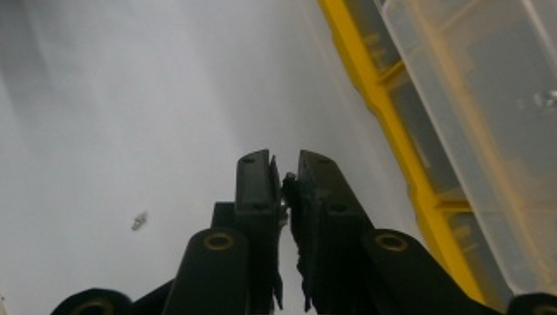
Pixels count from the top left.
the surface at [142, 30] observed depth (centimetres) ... 34.7
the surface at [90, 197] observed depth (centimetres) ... 32.2
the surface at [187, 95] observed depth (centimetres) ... 34.5
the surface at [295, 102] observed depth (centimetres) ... 35.8
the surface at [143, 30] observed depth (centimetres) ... 34.8
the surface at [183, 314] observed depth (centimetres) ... 5.2
